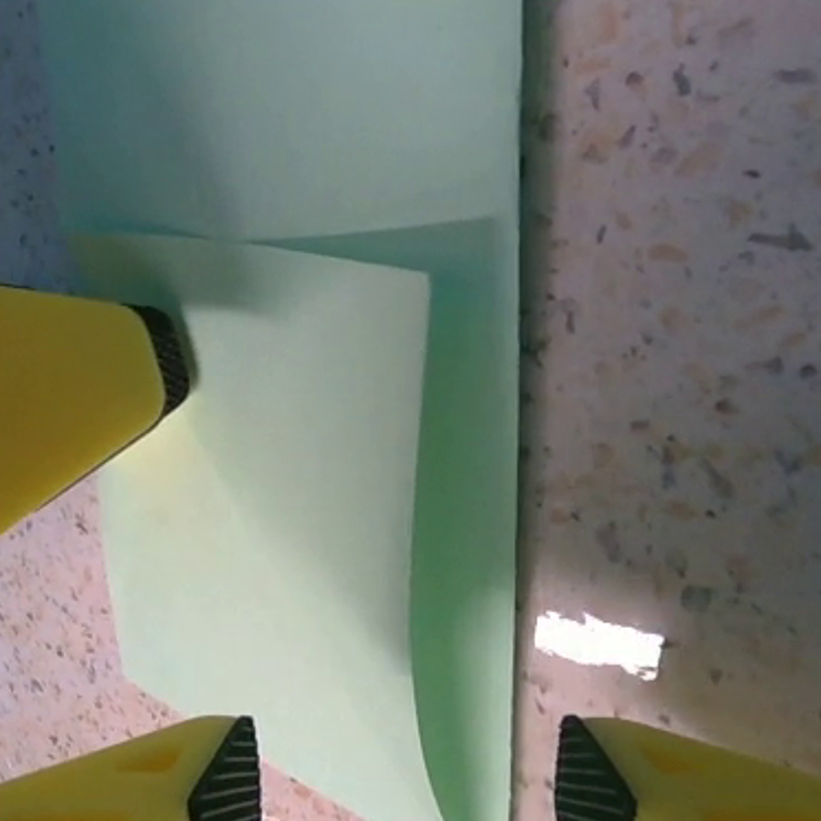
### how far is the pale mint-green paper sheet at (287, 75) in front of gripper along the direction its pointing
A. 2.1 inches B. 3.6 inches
A

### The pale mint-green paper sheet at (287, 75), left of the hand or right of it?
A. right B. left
B

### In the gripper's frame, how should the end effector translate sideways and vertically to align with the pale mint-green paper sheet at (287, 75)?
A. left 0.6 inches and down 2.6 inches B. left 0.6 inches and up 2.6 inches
B

